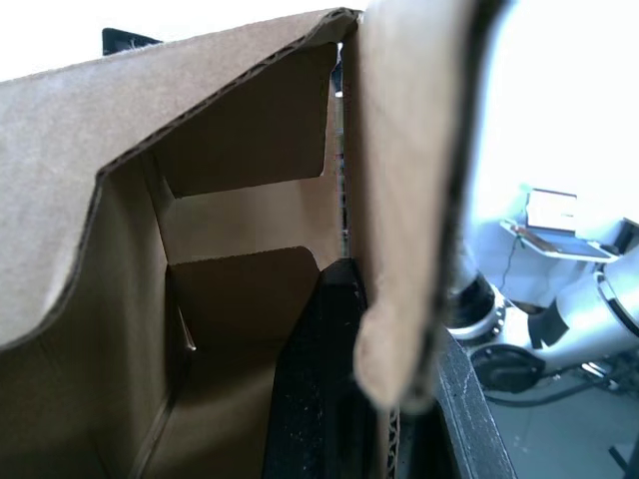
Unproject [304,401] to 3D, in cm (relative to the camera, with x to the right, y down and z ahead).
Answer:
(-0.3, 2.5, 6.0)

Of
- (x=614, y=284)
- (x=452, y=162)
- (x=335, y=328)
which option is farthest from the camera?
(x=614, y=284)

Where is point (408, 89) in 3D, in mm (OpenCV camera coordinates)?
(14, -23, 62)

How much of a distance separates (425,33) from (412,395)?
0.054m

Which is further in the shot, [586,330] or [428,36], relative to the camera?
[586,330]

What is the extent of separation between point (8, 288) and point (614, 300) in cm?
38.7

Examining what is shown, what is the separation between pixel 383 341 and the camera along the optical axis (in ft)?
0.213

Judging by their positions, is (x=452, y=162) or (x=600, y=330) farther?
(x=600, y=330)

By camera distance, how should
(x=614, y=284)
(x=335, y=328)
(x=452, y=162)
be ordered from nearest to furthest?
(x=452, y=162)
(x=335, y=328)
(x=614, y=284)

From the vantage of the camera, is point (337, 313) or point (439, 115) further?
point (337, 313)

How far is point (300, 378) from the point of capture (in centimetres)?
6.3

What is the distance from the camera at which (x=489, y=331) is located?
34.0cm

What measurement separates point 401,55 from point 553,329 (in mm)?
363

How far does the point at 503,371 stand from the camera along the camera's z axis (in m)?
0.349

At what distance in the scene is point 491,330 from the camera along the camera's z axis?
0.340m

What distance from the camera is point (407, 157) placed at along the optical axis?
63 mm

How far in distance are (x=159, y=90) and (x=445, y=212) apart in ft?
0.138

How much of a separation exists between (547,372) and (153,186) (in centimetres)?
37.1

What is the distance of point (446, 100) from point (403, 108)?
0.014 metres

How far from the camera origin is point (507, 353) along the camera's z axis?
344 mm

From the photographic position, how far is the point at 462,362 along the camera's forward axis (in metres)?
0.070

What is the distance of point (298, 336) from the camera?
70mm

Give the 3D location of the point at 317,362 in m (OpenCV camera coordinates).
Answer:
(-0.001, 0.021, 0.066)
